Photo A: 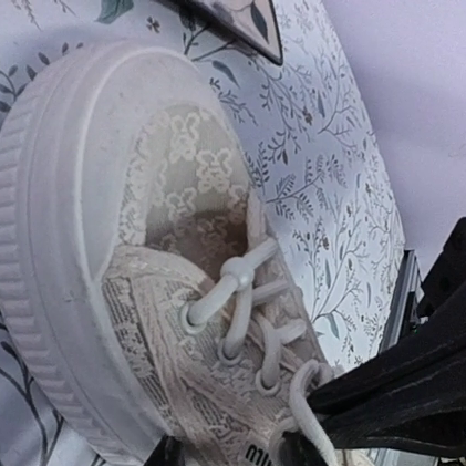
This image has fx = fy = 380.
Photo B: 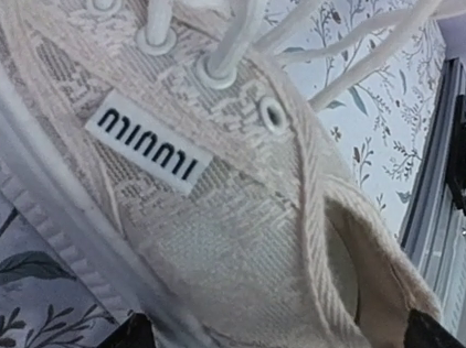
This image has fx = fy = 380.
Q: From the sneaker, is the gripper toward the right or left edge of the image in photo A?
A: right
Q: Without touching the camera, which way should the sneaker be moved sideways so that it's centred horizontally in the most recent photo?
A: right
